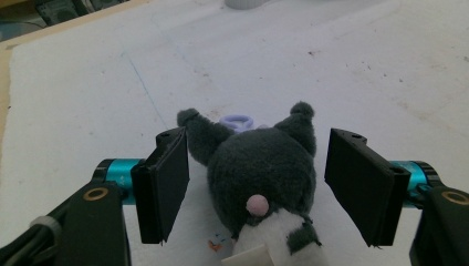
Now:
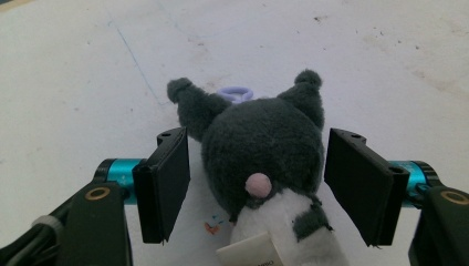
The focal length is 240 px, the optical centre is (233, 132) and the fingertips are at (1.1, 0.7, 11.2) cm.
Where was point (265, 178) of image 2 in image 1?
[263, 199]
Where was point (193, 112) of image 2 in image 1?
[200, 139]
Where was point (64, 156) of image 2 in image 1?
[79, 177]
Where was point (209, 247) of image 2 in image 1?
[213, 262]
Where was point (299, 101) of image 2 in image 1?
[293, 130]
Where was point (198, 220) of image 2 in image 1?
[202, 238]
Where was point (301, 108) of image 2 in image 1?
[295, 136]
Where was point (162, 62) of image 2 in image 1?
[170, 91]
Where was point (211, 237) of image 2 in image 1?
[214, 254]
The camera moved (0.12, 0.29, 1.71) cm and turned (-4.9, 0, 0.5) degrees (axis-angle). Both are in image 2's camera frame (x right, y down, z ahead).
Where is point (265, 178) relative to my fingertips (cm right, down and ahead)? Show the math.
In image 1: (263, 199)
Lens distortion: small
Without the rotation = (263, 199) rotated by (4.9, 0, -0.5) degrees = (263, 177)
Shift in x = 263 - 265 = -2 px, too small to triangulate
Depth ≈ 9.5 cm
Right of the camera = (x - centre x) · depth / focal length = (265 - 233) · 9.5 / 240 = 1.3 cm
Down from the camera = (y - centre y) · depth / focal length = (178 - 132) · 9.5 / 240 = 1.8 cm
Offset = (right, down, depth) - fingertips = (1.3, 1.8, 9.5) - (1.1, 0.7, 11.2) = (0.2, 1.1, -1.7) cm
Between the fingers? yes
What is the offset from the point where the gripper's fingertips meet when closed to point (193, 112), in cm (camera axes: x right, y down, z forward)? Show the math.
In image 1: (200, 139)
Lens distortion: small
Without the rotation = (200, 139) rotated by (4.9, 0, -0.5) degrees = (200, 119)
Shift in x = 200 - 193 = 7 px, too small to triangulate
Depth ≈ 12.7 cm
Right of the camera = (x - centre x) · depth / focal length = (193 - 233) · 12.7 / 240 = -2.1 cm
Down from the camera = (y - centre y) · depth / focal length = (112 - 132) · 12.7 / 240 = -1.1 cm
Offset = (right, down, depth) - fingertips = (-2.1, -1.1, 12.7) - (1.1, 0.7, 11.2) = (-3.2, -1.8, 1.5) cm
Between the fingers? no
